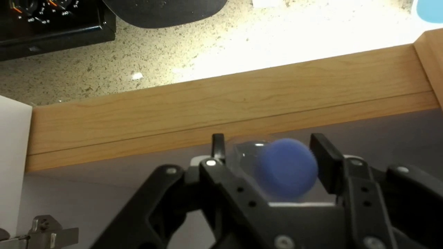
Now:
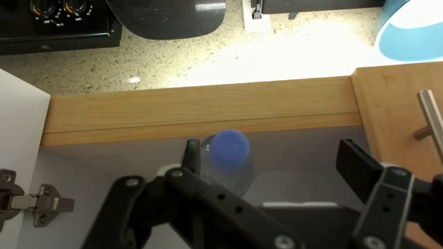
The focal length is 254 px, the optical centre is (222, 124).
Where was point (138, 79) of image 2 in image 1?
[140, 75]
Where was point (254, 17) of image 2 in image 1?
out of view
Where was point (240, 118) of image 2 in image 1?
[273, 113]
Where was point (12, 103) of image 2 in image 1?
out of view
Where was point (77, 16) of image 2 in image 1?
[63, 9]
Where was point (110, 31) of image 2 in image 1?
[103, 23]
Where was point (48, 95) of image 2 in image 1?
[29, 107]
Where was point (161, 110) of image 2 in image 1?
[170, 112]
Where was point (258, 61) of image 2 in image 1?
[272, 41]
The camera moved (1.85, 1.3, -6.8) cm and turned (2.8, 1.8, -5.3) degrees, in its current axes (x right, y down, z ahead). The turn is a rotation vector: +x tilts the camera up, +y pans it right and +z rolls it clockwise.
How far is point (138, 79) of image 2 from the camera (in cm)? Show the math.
Match in image 1: (140, 75)
Lens distortion: small
With the camera's turn undone = (140, 75) rotated by (-2.8, -1.8, 5.3) degrees = (136, 80)
Disparity in x = 136 - 138 = -2 px, too small to triangulate
Depth ≈ 64.8 cm
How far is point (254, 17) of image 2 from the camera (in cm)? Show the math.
Match in image 1: out of view, so can't triangulate
Depth ≈ 68.0 cm
